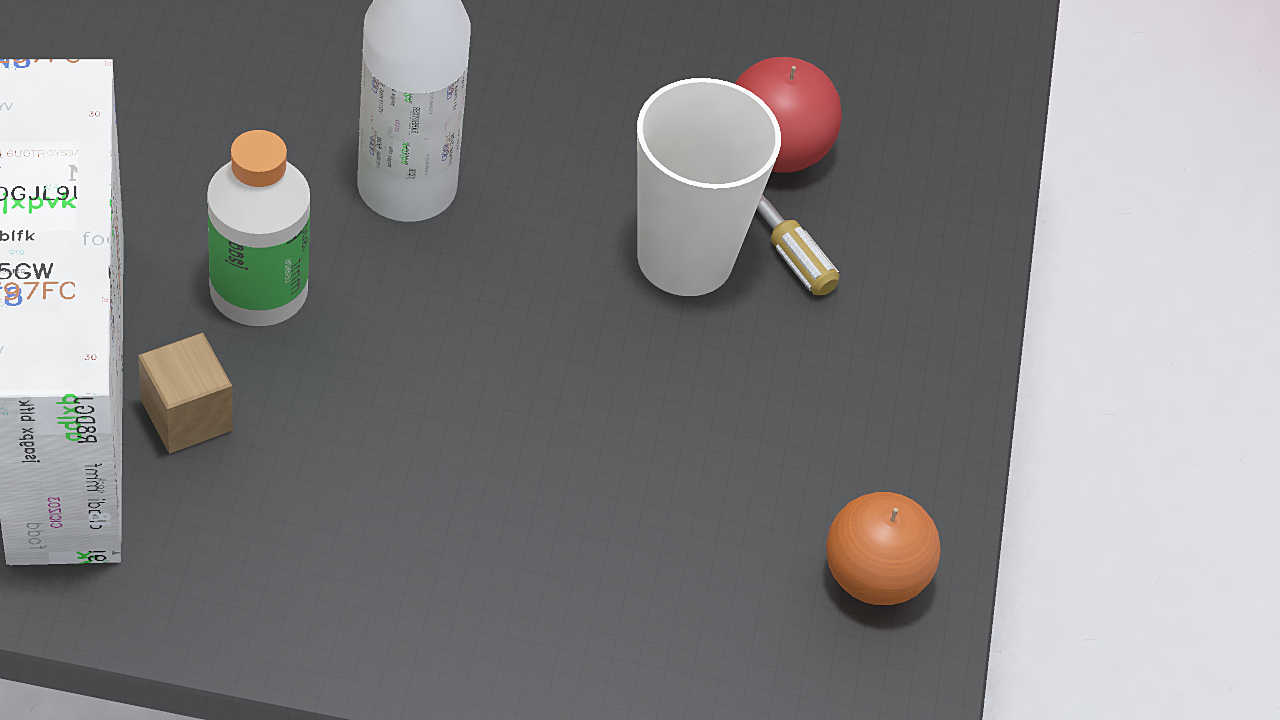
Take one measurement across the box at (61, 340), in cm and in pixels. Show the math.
Actual span ≈ 27.1 cm
Edge pixels: (61, 59), (61, 563)
Apparent span = 563 - 59 = 504 px
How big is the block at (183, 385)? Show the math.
Actual span ≈ 5.8 cm
Edge pixels: (168, 344), (204, 440)
Apparent span = √((204 - 168)² + (440 - 344)²) = 103 px
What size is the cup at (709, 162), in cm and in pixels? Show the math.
Actual span ≈ 12.9 cm
Edge pixels: (709, 78), (709, 292)
Apparent span = 292 - 78 = 214 px
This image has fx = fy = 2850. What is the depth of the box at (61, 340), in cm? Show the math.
Depth = focal length × actual span / apparent span = 2850 × 27.1 / 504 = 153.2 cm
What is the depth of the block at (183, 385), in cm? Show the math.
Depth = focal length × actual span / apparent span = 2850 × 5.8 / 103 = 160.5 cm
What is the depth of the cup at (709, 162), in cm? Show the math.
Depth = focal length × actual span / apparent span = 2850 × 12.9 / 214 = 171.8 cm
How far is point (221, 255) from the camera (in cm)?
160.0
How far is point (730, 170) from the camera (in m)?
1.68
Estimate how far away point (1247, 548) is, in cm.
236.3
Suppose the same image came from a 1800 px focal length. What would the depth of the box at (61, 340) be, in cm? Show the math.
Depth = focal length × actual span / apparent span = 1800 × 27.1 / 504 = 96.8 cm
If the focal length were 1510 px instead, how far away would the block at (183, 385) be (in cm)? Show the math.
Depth = focal length × actual span / apparent span = 1510 × 5.8 / 103 = 85.0 cm
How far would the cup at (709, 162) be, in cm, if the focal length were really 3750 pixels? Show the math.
Depth = focal length × actual span / apparent span = 3750 × 12.9 / 214 = 226.1 cm
